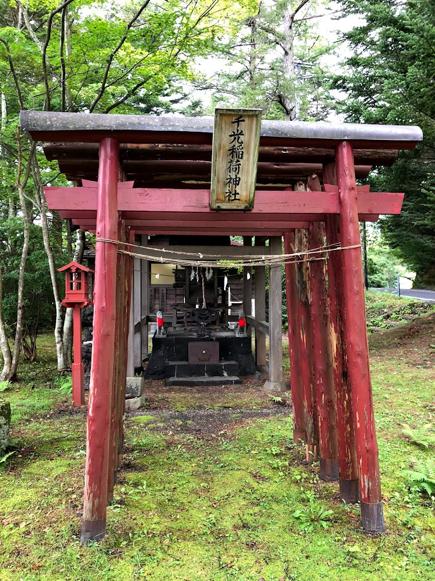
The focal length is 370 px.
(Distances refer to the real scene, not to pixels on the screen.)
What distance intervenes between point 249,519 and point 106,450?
5.31 feet

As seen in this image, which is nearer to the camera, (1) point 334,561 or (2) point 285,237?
(1) point 334,561

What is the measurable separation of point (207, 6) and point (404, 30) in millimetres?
5293

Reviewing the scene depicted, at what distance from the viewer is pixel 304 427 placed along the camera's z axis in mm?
5297

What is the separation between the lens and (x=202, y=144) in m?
3.79

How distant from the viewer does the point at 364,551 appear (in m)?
3.25

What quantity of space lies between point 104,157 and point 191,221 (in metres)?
1.50

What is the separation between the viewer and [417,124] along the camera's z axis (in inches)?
360

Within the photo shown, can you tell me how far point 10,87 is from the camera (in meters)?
8.92

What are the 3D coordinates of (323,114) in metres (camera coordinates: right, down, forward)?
(4.79, -7.94, 16.69)

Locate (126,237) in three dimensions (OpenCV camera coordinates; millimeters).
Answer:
(-1205, -705, 4898)

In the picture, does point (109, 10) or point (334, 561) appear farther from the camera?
point (109, 10)

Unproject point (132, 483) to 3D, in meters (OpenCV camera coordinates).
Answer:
(-1.02, 2.32, 4.46)

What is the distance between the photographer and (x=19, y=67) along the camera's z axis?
8.82 metres

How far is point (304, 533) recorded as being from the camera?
350cm

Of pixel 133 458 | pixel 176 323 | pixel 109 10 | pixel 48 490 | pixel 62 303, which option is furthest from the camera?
pixel 176 323

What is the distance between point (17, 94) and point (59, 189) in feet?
24.2

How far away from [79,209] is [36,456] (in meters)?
3.57

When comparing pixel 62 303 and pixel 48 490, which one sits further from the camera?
pixel 62 303

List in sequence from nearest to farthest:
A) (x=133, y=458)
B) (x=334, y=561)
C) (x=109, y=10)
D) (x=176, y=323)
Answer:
(x=334, y=561) < (x=133, y=458) < (x=109, y=10) < (x=176, y=323)

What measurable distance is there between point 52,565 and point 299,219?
4.04m

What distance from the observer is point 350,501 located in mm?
3992

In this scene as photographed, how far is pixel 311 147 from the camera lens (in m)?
3.85
